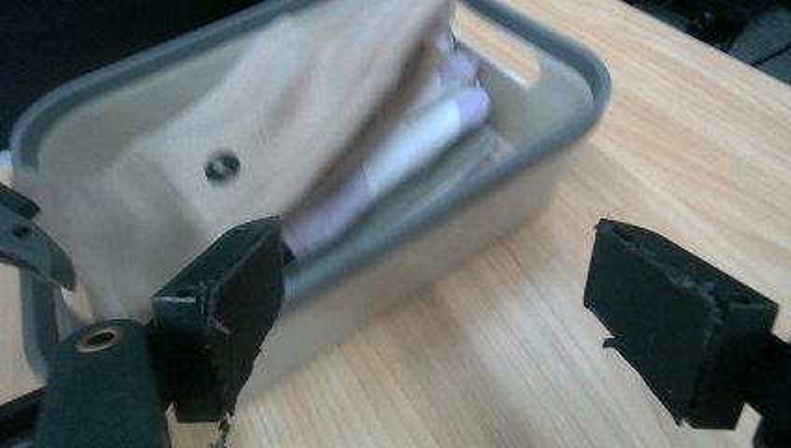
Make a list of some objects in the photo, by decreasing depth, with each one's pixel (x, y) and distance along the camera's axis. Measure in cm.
white and purple tube: [457, 70]; 24.2 cm
white and purple tube: [415, 142]; 20.9 cm
gray plastic bin: [400, 247]; 15.7 cm

